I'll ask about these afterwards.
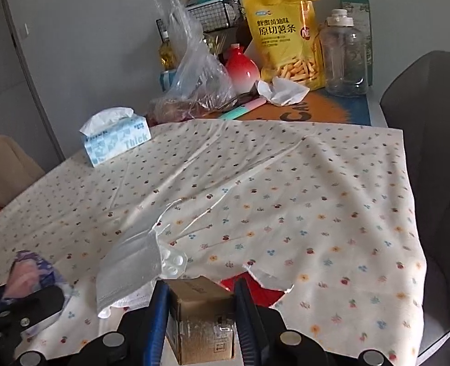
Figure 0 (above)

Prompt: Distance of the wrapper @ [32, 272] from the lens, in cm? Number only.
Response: 14

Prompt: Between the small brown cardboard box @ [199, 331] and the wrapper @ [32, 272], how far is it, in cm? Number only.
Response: 12

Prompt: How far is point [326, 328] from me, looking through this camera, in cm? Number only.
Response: 18

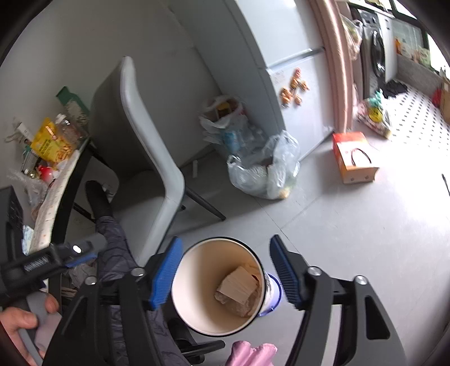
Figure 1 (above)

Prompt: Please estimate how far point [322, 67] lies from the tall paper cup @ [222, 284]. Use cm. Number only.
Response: 104

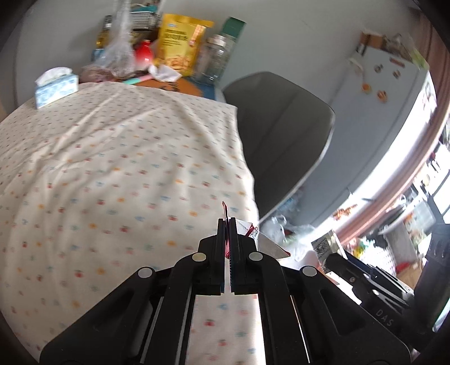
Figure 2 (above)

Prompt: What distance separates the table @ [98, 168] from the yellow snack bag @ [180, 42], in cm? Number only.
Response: 63

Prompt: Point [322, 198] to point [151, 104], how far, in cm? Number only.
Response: 102

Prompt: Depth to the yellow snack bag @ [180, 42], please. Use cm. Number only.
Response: 52

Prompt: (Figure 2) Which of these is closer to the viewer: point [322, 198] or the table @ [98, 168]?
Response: table @ [98, 168]

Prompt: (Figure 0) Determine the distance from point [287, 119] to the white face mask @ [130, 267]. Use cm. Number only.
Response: 45

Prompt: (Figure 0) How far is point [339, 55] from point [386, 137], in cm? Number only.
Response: 32

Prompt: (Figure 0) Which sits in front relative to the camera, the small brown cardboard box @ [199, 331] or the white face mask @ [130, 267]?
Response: small brown cardboard box

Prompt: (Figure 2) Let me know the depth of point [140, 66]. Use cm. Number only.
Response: 49

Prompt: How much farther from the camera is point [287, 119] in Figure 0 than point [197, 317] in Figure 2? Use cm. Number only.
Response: 45

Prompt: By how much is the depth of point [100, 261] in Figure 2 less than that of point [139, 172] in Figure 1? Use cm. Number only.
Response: 61

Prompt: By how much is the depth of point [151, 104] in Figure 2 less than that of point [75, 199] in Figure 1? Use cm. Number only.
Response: 58

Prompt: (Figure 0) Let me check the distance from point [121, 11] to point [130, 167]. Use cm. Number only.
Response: 95

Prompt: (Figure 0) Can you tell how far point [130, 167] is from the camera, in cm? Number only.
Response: 49

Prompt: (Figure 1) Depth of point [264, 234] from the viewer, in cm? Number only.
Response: 79

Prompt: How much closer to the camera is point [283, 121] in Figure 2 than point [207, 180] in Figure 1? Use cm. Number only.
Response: 54

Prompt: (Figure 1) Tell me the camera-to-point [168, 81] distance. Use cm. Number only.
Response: 83

